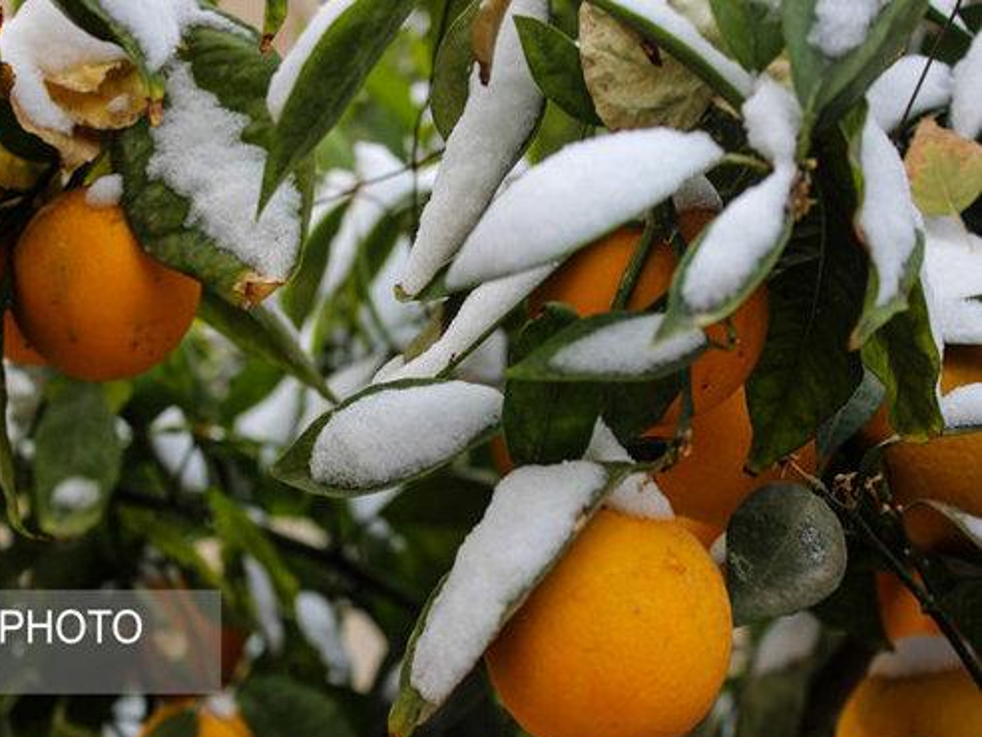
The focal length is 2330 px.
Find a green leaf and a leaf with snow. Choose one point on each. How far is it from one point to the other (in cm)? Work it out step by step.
Green leaf: at (307, 441), depth ≈ 71.6 cm
Leaf with snow: at (492, 580), depth ≈ 66.1 cm
Offset across the image ≈ 6.7 cm
Depth offset = 71.6 − 66.1 = 5.5 cm
Total distance = √(offset across the image² + depth offset²) = √(6.7² + 5.5²) = 8.7 cm
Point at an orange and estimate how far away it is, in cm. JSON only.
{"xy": [618, 642], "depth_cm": 67.0}
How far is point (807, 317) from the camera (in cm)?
71.9
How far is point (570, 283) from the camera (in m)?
0.720
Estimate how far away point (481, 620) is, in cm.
65.5
